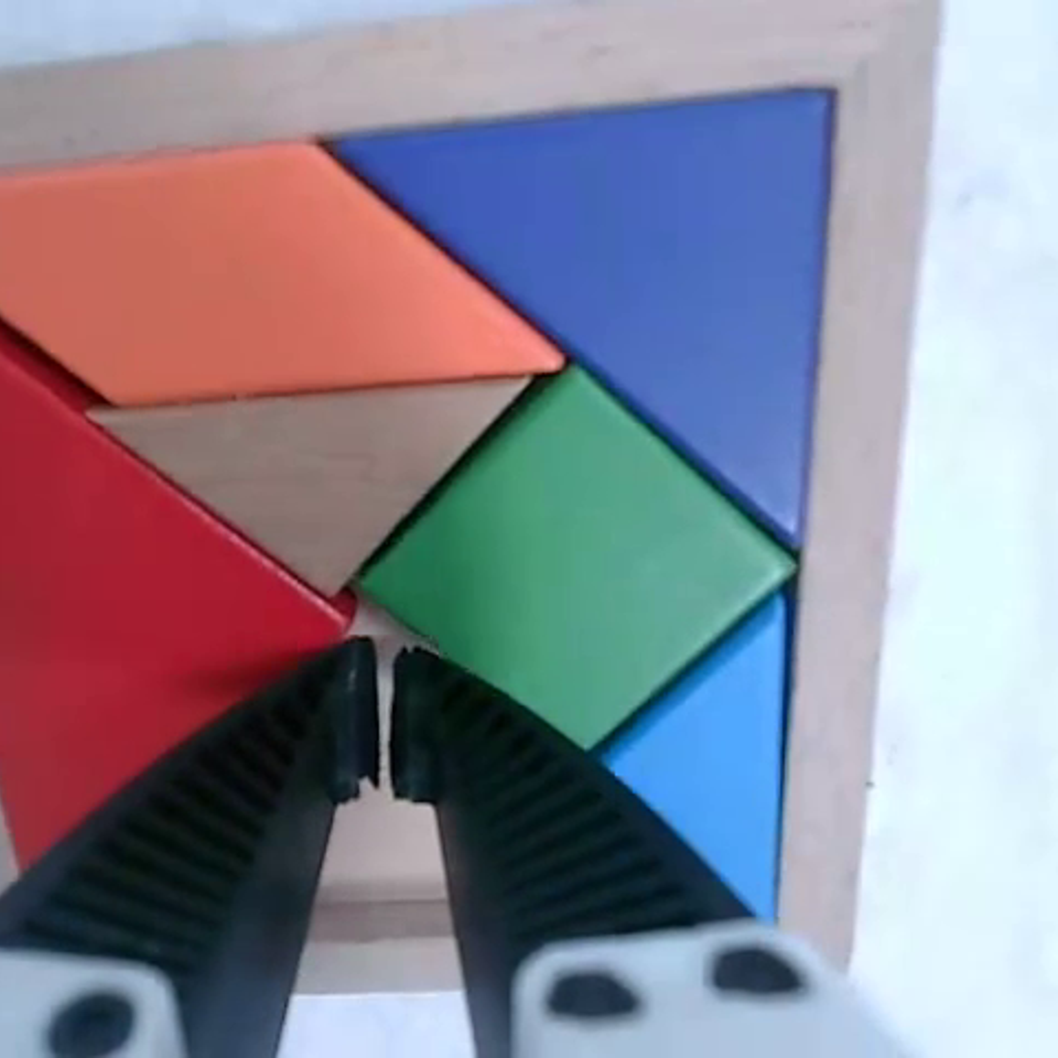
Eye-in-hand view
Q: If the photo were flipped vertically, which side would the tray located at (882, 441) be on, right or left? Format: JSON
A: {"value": "right"}
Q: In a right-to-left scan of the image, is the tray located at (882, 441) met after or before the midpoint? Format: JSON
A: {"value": "before"}
